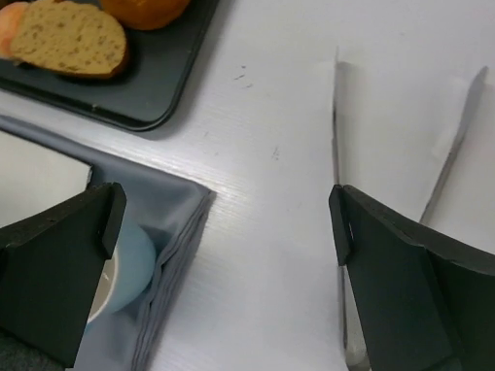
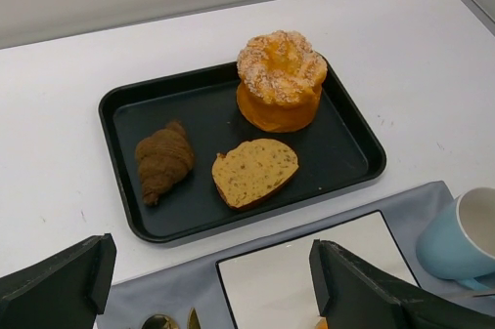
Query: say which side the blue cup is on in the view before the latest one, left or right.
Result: left
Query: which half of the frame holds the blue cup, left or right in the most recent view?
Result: right
